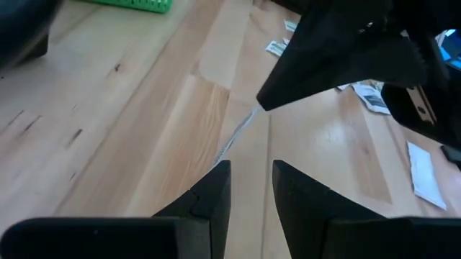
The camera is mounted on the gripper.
The small white packet at (425, 184), left or right of the fingertips, and how much?
Answer: Lining my fingers up with the small white packet at (425, 184) takes a sideways move of 20.5cm right.
Ignoring left-right and up-down, how far ahead of the fingers along the approach axis is the small white packet at (425, 184)?
Answer: The approach-axis offset between the TCP and the small white packet at (425, 184) is 12.6cm.
Vertically, in the gripper's view, how far is the small white packet at (425, 184) from the jaws' center line?
Answer: For the arm to point straight at the small white packet at (425, 184), its up/down shift in the gripper's own frame is 8.8cm down.
